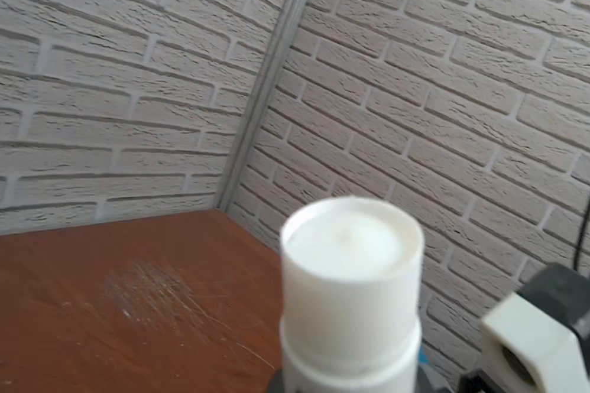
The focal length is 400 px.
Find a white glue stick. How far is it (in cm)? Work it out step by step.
Pixel: (349, 239)
Edges: (281, 347), (419, 347)
Size in pixels = 419 - 281 = 138 px
True size ≈ 2.4 cm
Depth = focal length · true size / size in pixels = 400 · 2.4 / 138 = 7.0 cm
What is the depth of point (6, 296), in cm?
46.1
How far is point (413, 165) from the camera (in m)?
0.765
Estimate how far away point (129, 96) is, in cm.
66.8
